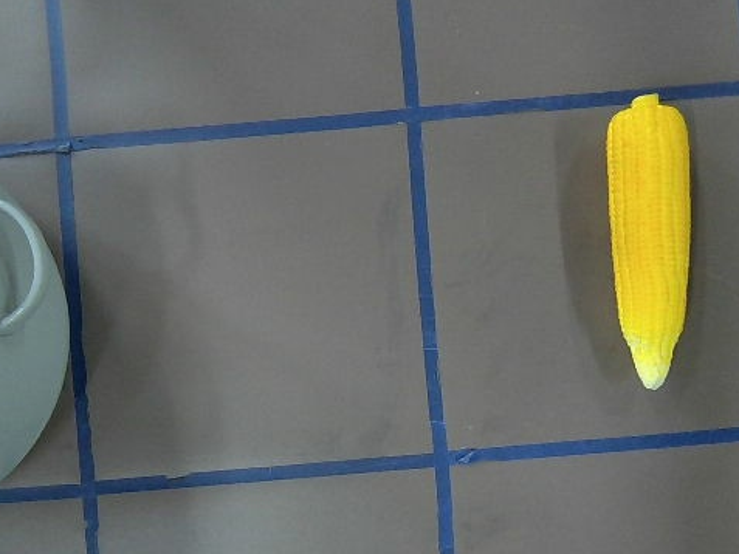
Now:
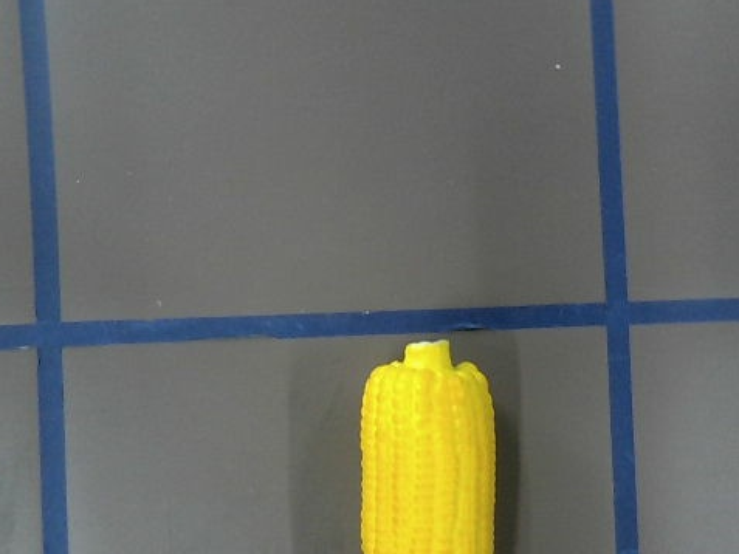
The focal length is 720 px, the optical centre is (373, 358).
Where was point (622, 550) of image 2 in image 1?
out of view
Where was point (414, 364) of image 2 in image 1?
[641, 105]
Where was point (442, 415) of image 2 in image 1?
[662, 128]
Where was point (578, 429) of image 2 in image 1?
[733, 158]
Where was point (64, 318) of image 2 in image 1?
[421, 104]
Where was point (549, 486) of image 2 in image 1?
[716, 194]
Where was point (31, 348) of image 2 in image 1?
[404, 123]
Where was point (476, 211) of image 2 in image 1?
[663, 28]
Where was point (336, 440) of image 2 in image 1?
[584, 170]
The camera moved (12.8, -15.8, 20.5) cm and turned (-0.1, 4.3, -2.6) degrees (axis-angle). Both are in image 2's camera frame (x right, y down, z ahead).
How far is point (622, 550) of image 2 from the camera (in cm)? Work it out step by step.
Match in image 1: out of view, so can't triangulate
Depth ≈ 30.6 cm
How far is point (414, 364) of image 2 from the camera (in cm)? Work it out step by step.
Match in image 1: (641, 105)
Lens distortion: small
Corrected for the turn = (641, 105) rotated by (0.1, -4.3, 2.6) degrees = (592, 121)
Disparity in y = 121 - 364 = -243 px
Pixels from centre = 121 - 358 = -237 px
Depth = (focal length · move down - pixels from centre · move ahead) / disparity = (720 · (-15.8) - (-237) · 20.5) / (-243) = (-11376 - (-4858.5)) / (-243) = -6517.5 / (-243) = 26.8 cm
